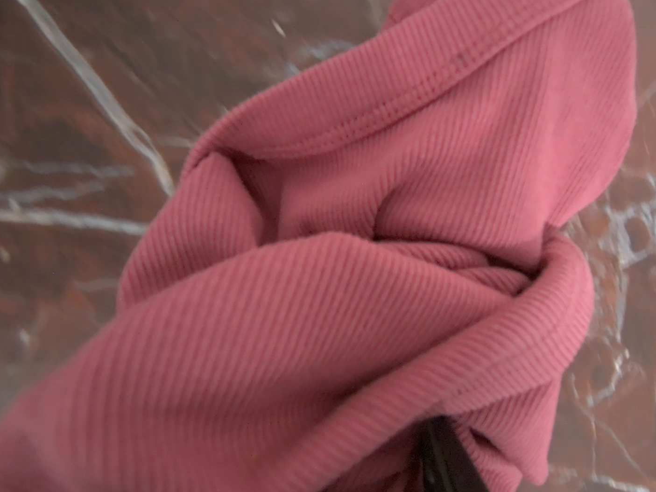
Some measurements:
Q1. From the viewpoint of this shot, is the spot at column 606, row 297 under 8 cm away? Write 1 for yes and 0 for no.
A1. 0

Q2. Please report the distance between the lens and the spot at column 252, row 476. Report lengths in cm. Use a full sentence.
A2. Relative to the camera, the spot at column 252, row 476 sits at a depth of 6.5 cm.

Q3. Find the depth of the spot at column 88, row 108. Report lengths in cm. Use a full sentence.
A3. The spot at column 88, row 108 lies at roughly 10.7 cm from the camera.

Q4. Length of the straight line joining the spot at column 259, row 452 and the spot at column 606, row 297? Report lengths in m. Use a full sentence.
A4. Measured in 3D, the distance from the spot at column 259, row 452 to the spot at column 606, row 297 is 0.165 m.

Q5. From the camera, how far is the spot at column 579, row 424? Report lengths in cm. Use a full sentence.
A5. From the viewpoint of this photo, the spot at column 579, row 424 is 13.5 cm away.

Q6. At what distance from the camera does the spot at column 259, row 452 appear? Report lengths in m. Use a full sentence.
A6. Seen from the camera, the spot at column 259, row 452 lies at a depth of 0.068 m.

